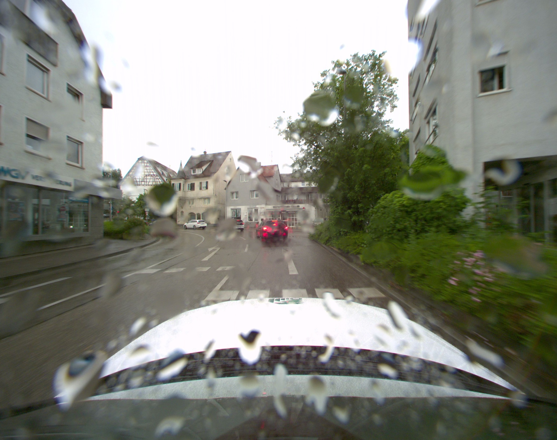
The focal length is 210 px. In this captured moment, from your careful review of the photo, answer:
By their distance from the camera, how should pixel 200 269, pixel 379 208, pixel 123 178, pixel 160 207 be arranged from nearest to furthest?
pixel 379 208 → pixel 200 269 → pixel 160 207 → pixel 123 178

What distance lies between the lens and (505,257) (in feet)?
8.70

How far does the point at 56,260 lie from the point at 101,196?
555 cm

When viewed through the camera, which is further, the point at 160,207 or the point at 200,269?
the point at 160,207

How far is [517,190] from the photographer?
7971mm

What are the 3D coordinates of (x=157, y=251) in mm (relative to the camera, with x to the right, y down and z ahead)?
(-6795, 1753, 11319)

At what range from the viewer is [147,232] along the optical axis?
60.5ft

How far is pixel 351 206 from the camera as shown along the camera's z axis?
8.38m

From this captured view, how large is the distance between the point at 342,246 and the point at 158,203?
168 ft

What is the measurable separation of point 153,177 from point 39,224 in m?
59.9

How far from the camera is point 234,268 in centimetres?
658

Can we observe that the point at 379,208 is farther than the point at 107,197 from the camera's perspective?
No

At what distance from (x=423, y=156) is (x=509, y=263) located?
557 centimetres

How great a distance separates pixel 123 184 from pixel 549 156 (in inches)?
3026

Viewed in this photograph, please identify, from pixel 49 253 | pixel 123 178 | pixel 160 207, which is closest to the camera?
pixel 49 253

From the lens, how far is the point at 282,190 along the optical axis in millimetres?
43337

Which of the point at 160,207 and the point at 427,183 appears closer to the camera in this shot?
the point at 427,183

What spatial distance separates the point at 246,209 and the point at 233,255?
27.0 m

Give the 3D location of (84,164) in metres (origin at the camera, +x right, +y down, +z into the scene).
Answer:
(-11.57, -3.12, 12.19)

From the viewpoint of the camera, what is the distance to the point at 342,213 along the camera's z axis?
873 centimetres

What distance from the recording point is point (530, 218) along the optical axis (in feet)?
27.8

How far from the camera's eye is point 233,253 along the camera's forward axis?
9539 mm

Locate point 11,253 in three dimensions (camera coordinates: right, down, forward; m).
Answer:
(-11.10, 1.39, 8.53)
